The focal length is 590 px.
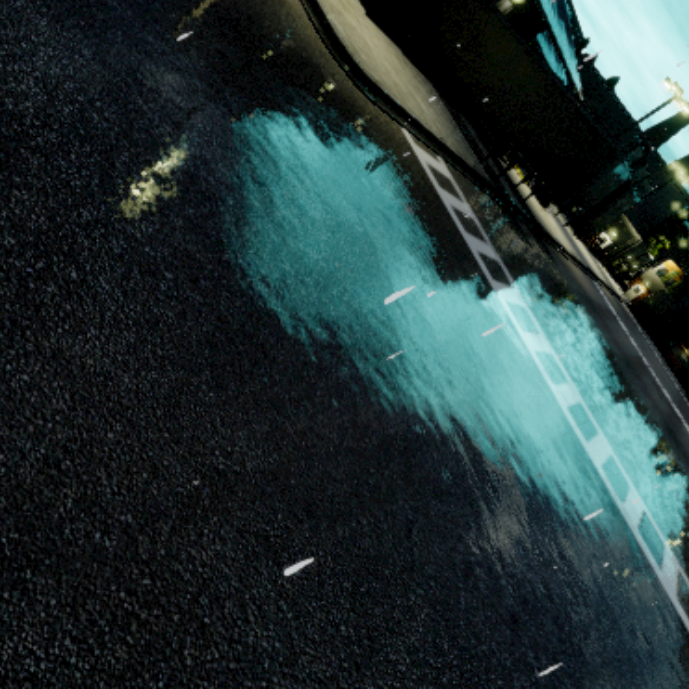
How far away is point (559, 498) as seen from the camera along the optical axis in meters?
9.23

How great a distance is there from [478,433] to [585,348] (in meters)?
14.4

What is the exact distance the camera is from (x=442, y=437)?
693 centimetres

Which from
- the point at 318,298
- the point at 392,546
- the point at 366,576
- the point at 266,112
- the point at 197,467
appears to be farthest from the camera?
the point at 266,112

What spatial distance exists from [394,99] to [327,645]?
43.5ft

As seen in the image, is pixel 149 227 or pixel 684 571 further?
pixel 684 571

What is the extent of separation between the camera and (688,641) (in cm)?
1088

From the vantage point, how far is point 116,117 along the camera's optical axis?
4988mm

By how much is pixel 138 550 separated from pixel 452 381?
218 inches

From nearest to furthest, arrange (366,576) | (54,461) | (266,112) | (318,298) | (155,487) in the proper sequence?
(54,461) < (155,487) < (366,576) < (318,298) < (266,112)

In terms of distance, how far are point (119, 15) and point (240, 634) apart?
5.78 meters

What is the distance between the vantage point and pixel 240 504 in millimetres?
3925

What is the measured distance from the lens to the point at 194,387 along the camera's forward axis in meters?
4.12

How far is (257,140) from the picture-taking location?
7076 millimetres

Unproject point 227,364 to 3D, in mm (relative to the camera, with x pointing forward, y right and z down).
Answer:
(4514, -856, 131)

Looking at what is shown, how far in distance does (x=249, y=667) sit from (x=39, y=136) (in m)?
3.64

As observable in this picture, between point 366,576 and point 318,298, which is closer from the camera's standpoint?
point 366,576

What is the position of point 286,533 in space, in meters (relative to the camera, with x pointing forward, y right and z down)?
(4.12, -0.37, 1.25)

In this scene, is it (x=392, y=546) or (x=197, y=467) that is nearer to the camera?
(x=197, y=467)

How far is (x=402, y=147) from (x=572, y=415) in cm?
723

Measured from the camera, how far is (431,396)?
287 inches

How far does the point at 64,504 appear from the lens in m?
3.02

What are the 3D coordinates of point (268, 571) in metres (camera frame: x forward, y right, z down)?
(3.83, -0.46, 1.38)
